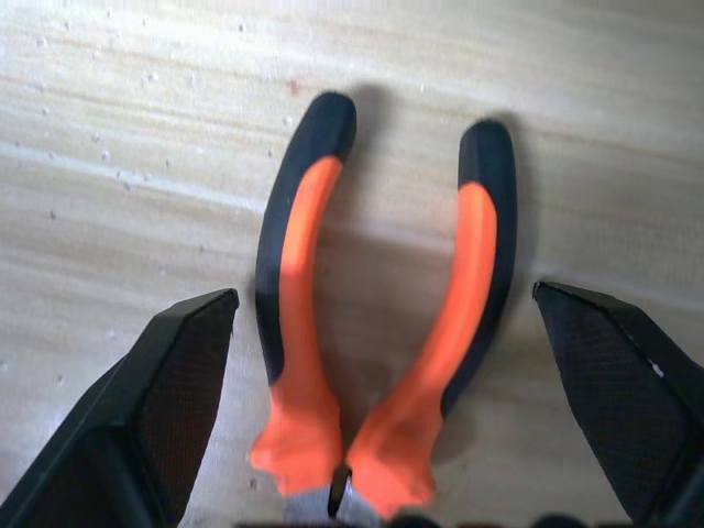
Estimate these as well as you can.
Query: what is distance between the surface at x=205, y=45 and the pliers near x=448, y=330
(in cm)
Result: 9.8 centimeters.
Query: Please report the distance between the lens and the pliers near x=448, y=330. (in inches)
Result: 3.8 inches.
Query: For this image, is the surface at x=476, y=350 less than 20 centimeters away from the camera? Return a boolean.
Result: True
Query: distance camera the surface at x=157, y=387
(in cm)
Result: 6.5 centimeters.
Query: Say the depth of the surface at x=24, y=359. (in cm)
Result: 11.5 centimeters.
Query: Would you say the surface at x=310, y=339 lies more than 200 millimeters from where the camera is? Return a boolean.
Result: False
